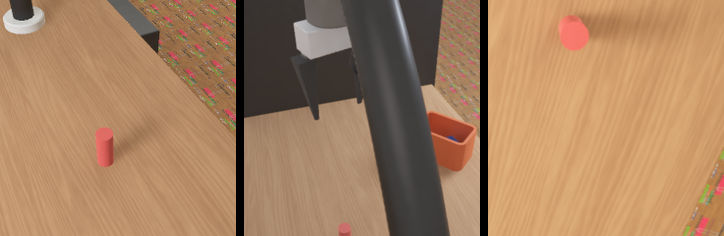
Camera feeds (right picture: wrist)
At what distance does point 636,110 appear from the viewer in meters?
0.46

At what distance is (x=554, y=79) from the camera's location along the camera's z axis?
1.426 feet

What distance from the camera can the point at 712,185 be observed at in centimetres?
152.5

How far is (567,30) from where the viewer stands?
1.186ft

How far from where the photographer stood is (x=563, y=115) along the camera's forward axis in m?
0.45

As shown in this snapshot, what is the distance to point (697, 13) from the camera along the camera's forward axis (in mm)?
433

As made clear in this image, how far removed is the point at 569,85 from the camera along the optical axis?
1.441 ft
